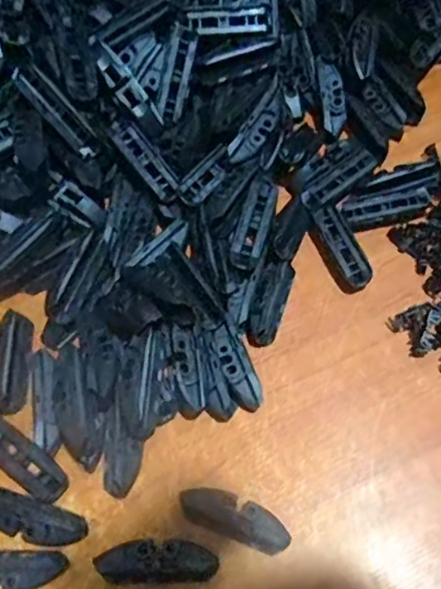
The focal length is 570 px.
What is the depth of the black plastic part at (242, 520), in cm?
35.4
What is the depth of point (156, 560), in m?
0.331
